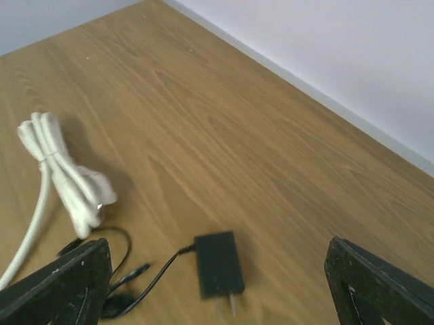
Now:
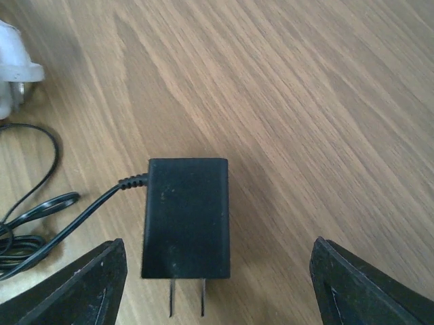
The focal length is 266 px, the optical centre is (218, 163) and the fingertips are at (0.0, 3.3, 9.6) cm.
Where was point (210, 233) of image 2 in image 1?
[233, 266]
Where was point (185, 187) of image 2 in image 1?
[215, 248]
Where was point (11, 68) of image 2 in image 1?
[106, 197]
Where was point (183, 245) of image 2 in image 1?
[220, 275]
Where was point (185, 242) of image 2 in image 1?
[221, 273]
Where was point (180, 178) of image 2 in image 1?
[212, 243]
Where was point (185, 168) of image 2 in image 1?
[213, 238]
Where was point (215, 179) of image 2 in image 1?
[229, 241]
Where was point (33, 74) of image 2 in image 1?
[114, 198]
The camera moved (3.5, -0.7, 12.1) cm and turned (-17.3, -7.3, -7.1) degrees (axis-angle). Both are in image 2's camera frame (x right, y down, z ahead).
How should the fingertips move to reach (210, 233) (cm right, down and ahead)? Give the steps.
In image 1: (233, 266)
Lens distortion: small
Without the rotation = (233, 266) rotated by (17.3, 7.3, 7.1) degrees = (258, 185)
Parallax in x = 258 - 210 = 48 px
Pixels from centre = 258 - 218 = 40 px
Depth = (focal length × move right - pixels from centre × move ahead) / parallax = (266 × 3.5 - 40 × 12.1) / 48 = (931 - 484) / 48 = 447 / 48 = 9.3 cm
Right of the camera = (x - centre x) × depth / focal length = (210 - 218) × 9.3 / 266 = -0.3 cm
Down from the camera = (y - centre y) × depth / focal length = (233 - 163) × 9.3 / 266 = 2.4 cm
Offset = (right, down, depth) - fingertips = (-0.3, 2.4, 9.3) - (0.0, 3.3, 9.6) = (-0.3, -0.9, -0.3) cm
Between the fingers? yes
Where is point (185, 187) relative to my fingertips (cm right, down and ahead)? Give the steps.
In image 1: (215, 248)
Lens distortion: small
Without the rotation = (215, 248) rotated by (17.3, 7.3, 7.1) degrees = (243, 166)
Parallax in x = 243 - 185 = 58 px
Pixels from centre = 243 - 218 = 25 px
Depth = (focal length × move right - pixels from centre × move ahead) / parallax = (266 × 3.5 - 25 × 12.1) / 58 = (931 - 302.5) / 58 = 628.5 / 58 = 10.8 cm
Right of the camera = (x - centre x) × depth / focal length = (185 - 218) × 10.8 / 266 = -1.3 cm
Down from the camera = (y - centre y) × depth / focal length = (187 - 163) × 10.8 / 266 = 1.0 cm
Offset = (right, down, depth) - fingertips = (-1.3, 1.0, 10.8) - (0.0, 3.3, 9.6) = (-1.3, -2.3, 1.2) cm
Between the fingers? no
